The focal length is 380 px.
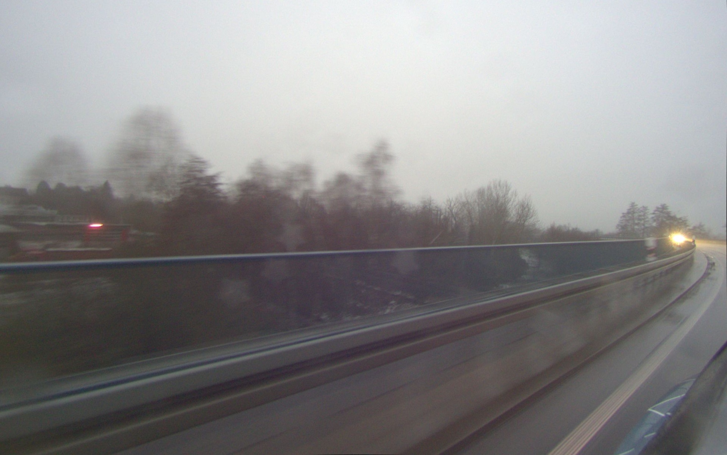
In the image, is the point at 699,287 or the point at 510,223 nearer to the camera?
the point at 699,287

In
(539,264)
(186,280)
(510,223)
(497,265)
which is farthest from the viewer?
(510,223)

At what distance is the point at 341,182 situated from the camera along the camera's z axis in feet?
90.1

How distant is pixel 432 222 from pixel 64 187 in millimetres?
25389

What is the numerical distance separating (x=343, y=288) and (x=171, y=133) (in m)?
15.9

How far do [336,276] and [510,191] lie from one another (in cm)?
5277

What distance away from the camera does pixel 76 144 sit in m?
26.3

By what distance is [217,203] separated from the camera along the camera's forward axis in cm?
3560

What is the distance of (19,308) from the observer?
11.4m

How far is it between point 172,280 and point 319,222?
32.6ft

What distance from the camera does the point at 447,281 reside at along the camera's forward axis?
84.7 feet

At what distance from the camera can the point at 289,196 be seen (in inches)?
1184

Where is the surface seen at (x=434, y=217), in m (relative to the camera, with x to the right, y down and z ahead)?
(5.08, -0.36, 25.25)

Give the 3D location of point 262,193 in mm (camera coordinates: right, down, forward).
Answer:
(-8001, -2341, 31299)

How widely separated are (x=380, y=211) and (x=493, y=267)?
18941 mm

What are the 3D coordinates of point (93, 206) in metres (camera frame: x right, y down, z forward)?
(-14.19, -0.85, 20.13)

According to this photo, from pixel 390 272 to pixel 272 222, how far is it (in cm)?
1258

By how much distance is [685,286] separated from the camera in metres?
9.43

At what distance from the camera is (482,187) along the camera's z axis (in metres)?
70.9

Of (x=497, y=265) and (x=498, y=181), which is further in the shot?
(x=498, y=181)

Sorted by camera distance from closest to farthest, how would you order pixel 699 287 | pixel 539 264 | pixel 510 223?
pixel 539 264
pixel 699 287
pixel 510 223

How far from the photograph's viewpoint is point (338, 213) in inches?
960

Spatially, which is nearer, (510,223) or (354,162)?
(354,162)
